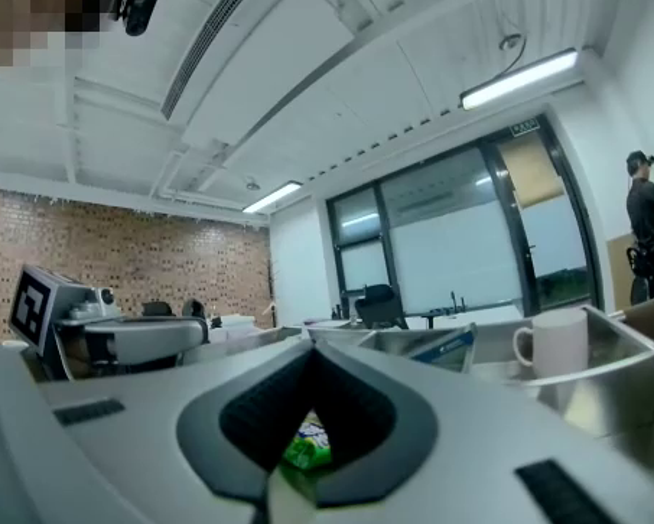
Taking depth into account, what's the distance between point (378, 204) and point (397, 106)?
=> About 142.1 centimetres
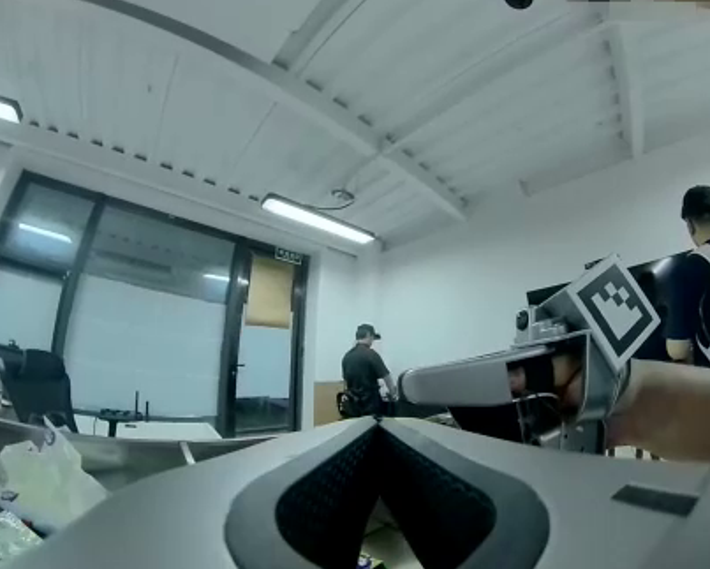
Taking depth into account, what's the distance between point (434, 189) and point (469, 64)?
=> About 121.0 centimetres
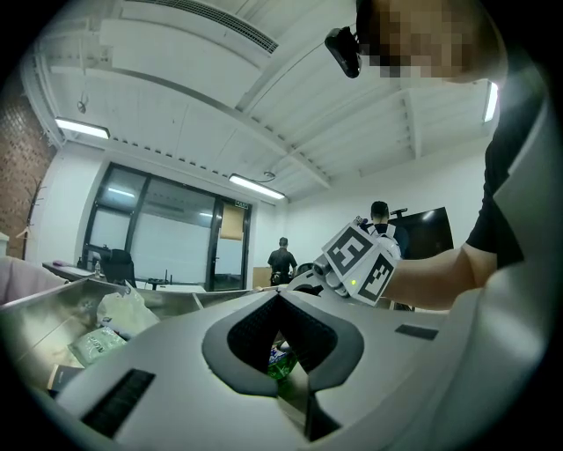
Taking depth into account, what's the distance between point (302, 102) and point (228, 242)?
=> About 292.9 centimetres
